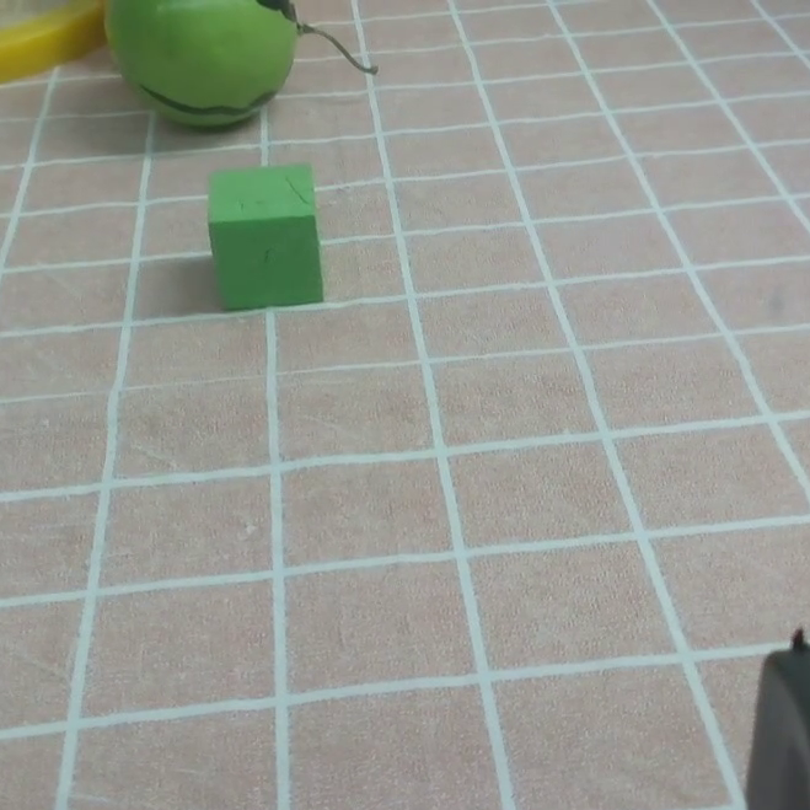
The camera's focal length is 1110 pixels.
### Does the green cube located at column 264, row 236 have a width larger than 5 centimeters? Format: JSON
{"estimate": false}

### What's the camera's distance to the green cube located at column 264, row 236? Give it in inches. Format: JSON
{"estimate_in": 14.2}

